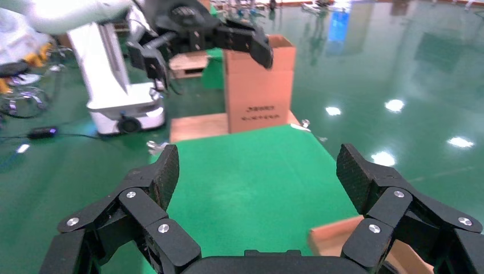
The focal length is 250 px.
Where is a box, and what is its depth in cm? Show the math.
Position in the image: (257, 87)
Edge pixels: (225, 85), (292, 82)
Size in the image = sqrt((292 - 225)^2 + (85 - 82)^2) = 67 px
Actual size: about 41.9 cm
Distance = focal length * actual size / size in the image = 250 * 41.9 / 67 = 156.3 cm
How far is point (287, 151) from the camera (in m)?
0.861
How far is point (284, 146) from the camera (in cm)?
88.2
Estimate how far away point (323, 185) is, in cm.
72.9
